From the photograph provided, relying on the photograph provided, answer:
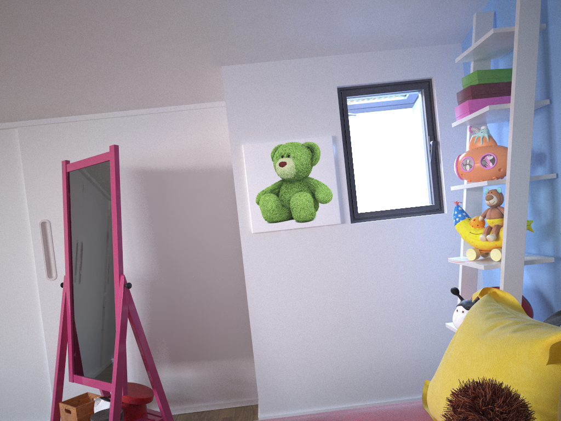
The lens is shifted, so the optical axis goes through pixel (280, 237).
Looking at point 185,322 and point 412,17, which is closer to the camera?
point 412,17

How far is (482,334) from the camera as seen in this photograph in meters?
1.14

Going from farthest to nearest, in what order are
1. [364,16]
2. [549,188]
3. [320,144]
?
1. [320,144]
2. [364,16]
3. [549,188]

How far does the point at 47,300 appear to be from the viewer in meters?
2.77

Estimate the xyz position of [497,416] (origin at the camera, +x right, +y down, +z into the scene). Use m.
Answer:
(0.33, 0.27, 0.73)

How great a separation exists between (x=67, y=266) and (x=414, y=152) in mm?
1889

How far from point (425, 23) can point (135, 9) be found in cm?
129

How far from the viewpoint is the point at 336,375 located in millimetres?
2480

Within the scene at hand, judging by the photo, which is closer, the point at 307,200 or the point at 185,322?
the point at 307,200

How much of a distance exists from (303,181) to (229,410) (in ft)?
4.55

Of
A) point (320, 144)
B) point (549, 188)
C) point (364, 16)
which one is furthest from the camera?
point (320, 144)

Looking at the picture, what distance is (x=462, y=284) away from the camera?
6.94ft

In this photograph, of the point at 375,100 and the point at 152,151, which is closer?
the point at 375,100

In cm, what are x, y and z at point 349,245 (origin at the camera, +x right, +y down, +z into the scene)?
(35, 4, 246)

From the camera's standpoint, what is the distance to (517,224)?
5.72ft

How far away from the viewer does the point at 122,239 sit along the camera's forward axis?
9.09ft

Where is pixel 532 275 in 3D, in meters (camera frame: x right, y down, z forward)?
(1.05, 0.16, 2.02)

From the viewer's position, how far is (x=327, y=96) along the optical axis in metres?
2.42

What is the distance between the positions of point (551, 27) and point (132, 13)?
1.58 meters

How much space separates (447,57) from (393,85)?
0.98 feet

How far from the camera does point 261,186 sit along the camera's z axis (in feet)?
7.91

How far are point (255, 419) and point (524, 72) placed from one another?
2074mm

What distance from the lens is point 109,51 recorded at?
2.18 meters
